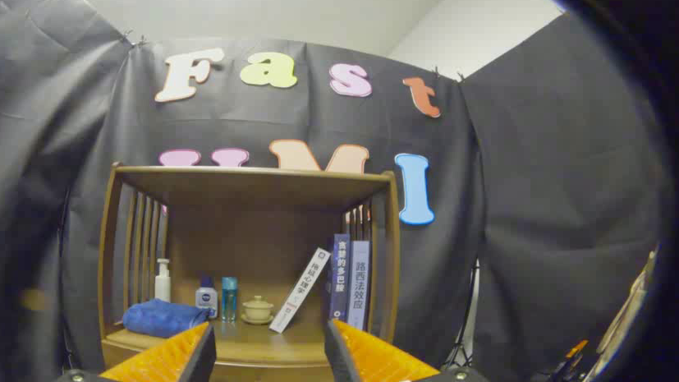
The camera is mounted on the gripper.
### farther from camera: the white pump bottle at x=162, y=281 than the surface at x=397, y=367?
Yep.

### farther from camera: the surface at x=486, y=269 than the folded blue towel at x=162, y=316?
Yep.

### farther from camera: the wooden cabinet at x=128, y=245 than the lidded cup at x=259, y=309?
Nope.

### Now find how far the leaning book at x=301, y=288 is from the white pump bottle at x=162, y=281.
Somewhere around 368 millimeters.

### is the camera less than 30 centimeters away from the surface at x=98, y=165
Nope.

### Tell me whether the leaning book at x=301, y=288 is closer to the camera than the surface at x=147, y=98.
Yep.

